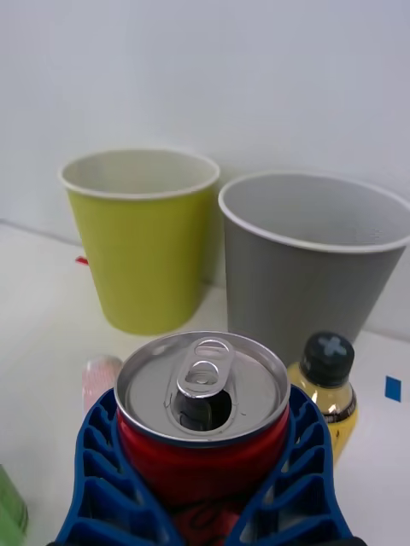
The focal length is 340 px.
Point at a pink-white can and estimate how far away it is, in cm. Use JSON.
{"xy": [101, 380], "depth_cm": 38.1}
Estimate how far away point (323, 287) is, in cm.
31.1
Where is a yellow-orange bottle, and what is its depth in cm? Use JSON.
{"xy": [330, 394], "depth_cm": 21.8}
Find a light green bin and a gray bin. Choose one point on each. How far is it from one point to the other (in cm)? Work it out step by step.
Light green bin: pixel (141, 244), depth: about 41.1 cm
Gray bin: pixel (307, 273), depth: about 30.3 cm
Difference in the image plane: about 17.4 cm
Depth difference = 41.1 - 30.3 = 10.8 cm
Straight-line distance = sqrt(difference in the image plane^2 + depth difference^2) = sqrt(17.4^2 + 10.8^2) = 20.5 cm
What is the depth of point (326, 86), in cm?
38.3
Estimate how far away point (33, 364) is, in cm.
46.8
